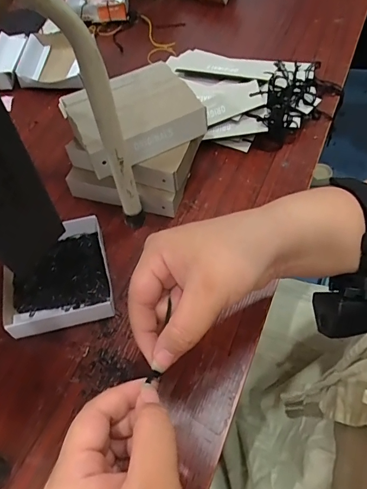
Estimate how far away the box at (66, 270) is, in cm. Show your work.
Edges: (2, 296), (109, 274)
Actual span ≈ 11.0 cm
Span in the image = √((109 - 2)² + (296 - 274)²) = 109 px
Focal length ≈ 390 px
Distance from the camera = focal length × actual span / span in the image = 390 × 11.0 / 109 = 39.4 cm
